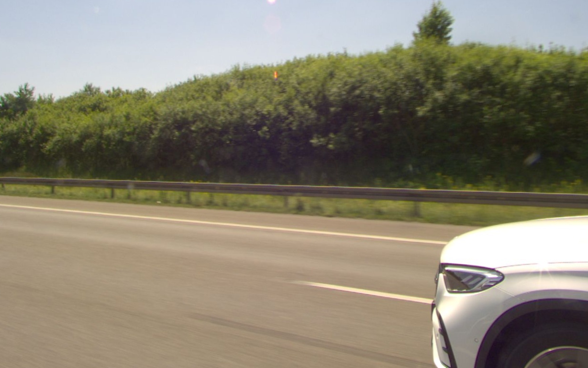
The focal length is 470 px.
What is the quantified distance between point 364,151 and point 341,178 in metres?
2.23

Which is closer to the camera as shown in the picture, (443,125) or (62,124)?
(443,125)

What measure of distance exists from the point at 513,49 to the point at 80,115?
31.9 meters

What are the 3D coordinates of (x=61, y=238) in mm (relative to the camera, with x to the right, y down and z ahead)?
(-4547, 1025, 9062)

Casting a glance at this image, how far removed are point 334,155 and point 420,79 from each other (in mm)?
6690

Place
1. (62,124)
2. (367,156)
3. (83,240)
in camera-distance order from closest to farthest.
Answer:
(83,240) → (367,156) → (62,124)

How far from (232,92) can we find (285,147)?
5.39 metres

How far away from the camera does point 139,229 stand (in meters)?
10.3

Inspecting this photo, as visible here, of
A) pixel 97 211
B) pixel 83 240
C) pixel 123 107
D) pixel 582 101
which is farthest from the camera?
pixel 123 107

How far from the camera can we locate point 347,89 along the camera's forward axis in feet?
73.2

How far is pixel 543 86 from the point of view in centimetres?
1938

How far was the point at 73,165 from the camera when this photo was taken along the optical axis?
34628 mm

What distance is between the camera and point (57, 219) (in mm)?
11862

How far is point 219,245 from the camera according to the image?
852 centimetres

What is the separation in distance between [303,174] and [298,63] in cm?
966

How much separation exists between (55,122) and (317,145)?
913 inches

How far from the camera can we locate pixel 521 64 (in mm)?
20315

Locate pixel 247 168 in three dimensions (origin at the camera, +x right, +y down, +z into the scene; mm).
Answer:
(-2731, -846, 27082)

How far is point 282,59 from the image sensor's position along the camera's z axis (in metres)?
34.9

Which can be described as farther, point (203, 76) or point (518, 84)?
point (203, 76)

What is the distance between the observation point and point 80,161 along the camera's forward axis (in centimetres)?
3433

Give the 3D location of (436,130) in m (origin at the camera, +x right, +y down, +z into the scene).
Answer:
(6.30, -2.30, 20.98)

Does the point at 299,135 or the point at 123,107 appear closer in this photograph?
the point at 299,135
